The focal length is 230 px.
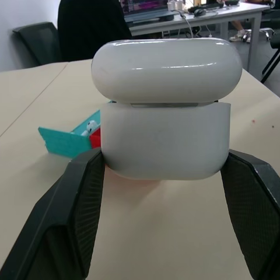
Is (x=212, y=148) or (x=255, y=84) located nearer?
(x=212, y=148)

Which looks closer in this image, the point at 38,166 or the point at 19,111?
the point at 38,166

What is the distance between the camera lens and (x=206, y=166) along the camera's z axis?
84 mm

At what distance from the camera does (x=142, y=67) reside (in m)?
0.076

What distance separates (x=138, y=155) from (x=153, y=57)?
0.035 meters

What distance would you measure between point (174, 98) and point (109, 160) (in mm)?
35

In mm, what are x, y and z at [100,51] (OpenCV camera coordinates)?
(-14, -32, 83)

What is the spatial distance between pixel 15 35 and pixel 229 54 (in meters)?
1.210

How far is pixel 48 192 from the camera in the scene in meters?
0.067

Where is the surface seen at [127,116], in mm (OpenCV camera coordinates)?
(-5, -8, 85)

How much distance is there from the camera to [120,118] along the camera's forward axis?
0.086 metres

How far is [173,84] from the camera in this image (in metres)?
0.075

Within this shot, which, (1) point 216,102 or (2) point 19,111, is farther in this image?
(2) point 19,111

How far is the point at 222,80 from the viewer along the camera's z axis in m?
0.075

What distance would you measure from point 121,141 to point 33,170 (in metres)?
0.212

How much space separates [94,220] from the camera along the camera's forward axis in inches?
3.03

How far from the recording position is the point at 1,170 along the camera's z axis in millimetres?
274
